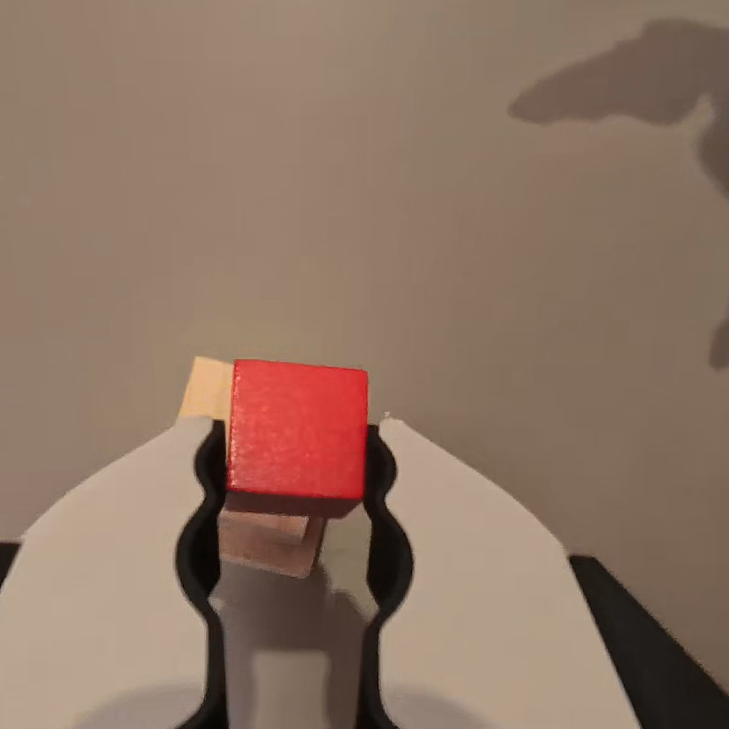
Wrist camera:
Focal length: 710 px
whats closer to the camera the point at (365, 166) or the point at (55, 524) The point at (55, 524).
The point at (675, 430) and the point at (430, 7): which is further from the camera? The point at (430, 7).
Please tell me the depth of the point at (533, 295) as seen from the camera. 301 millimetres.
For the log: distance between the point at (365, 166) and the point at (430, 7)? 81 millimetres.
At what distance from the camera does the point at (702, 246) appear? 318 millimetres.
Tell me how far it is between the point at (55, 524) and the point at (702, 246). 296 millimetres.
